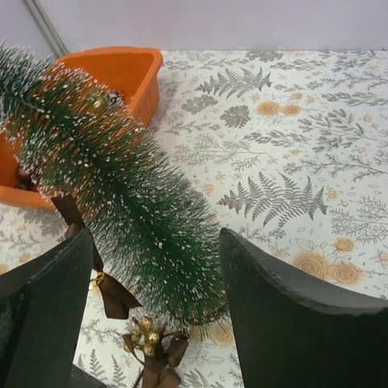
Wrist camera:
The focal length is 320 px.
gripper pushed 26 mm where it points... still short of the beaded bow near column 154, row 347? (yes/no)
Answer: no
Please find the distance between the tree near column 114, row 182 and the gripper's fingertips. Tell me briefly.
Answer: Roughly 85 mm.
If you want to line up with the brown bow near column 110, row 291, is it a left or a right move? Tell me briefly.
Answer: Left, as far as I can tell.
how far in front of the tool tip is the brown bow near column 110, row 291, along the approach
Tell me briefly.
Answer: Still 25 mm.
